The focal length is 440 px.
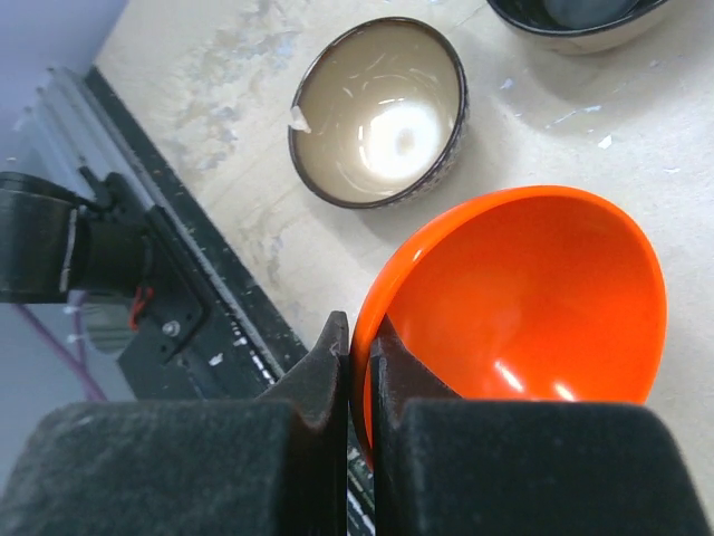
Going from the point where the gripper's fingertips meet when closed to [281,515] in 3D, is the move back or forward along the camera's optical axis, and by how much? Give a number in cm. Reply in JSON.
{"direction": "back", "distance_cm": 11.4}

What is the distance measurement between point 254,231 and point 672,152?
11.26 inches

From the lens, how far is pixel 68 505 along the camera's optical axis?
0.099 feet

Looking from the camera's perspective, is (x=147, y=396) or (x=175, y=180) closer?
(x=147, y=396)

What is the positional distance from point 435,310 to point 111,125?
0.455m

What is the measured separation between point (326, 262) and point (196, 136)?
0.190 metres

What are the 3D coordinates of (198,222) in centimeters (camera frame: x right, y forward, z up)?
(-15.5, 40.7, 4.8)

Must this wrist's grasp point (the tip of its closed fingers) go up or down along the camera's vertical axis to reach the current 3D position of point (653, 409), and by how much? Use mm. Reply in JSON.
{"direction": "down", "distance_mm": 55}

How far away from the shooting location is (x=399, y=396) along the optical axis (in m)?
0.078

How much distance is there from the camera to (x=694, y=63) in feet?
0.758

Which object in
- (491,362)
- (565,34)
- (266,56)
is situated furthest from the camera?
(266,56)

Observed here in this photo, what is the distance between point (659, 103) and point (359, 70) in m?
0.174

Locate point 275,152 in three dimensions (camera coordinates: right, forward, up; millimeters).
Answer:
(-73, 357, 99)

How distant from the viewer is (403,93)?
0.944ft

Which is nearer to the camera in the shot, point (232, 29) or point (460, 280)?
point (460, 280)

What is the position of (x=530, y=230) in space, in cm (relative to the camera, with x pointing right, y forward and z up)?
(5.6, 14.7, 1.5)

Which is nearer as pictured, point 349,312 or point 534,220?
point 534,220

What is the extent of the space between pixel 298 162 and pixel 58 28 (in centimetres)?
41.6

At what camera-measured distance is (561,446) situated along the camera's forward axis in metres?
0.032

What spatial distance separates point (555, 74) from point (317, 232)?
188mm

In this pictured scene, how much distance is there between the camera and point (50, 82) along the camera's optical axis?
513 millimetres

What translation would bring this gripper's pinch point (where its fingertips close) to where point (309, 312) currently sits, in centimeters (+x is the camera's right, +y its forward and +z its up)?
(-4.0, 17.7, -1.3)

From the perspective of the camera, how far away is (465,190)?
0.924 ft

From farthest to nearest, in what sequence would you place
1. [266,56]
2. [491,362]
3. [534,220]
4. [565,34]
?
[266,56] > [565,34] > [491,362] > [534,220]

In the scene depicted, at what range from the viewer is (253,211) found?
361 mm

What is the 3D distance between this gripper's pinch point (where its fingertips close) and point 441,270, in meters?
0.033

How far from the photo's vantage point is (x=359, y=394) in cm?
11.4
